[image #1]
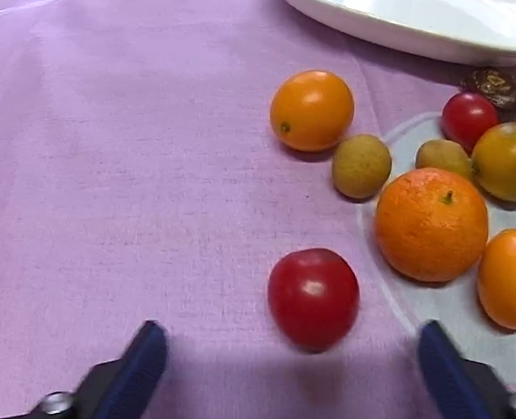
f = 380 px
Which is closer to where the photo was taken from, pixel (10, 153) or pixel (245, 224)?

pixel (245, 224)

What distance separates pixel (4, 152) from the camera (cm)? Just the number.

19

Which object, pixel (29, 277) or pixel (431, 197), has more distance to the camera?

pixel (29, 277)

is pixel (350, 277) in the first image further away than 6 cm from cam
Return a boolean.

True

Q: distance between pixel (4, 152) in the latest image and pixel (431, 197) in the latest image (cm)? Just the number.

22

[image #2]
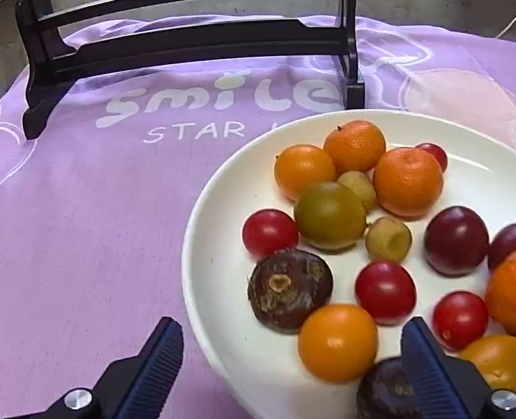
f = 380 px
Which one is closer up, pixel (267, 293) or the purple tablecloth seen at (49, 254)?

pixel (267, 293)

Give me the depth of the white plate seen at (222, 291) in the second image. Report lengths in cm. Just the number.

19

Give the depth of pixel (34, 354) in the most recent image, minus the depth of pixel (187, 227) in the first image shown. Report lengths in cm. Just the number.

3

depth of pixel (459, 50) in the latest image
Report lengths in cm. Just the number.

40

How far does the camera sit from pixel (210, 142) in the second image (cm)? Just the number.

30

